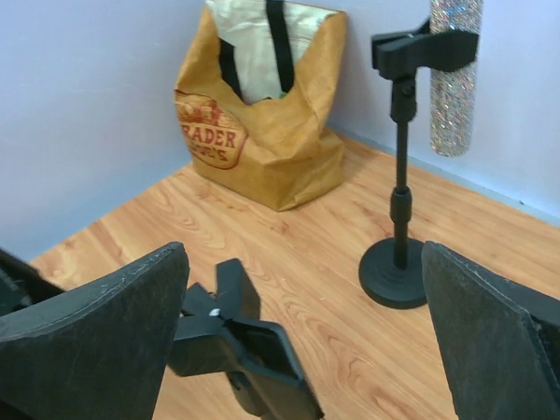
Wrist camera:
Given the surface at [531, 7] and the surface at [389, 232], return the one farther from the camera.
The surface at [389, 232]
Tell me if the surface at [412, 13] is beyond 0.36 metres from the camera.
Yes
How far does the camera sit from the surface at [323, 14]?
0.654 metres
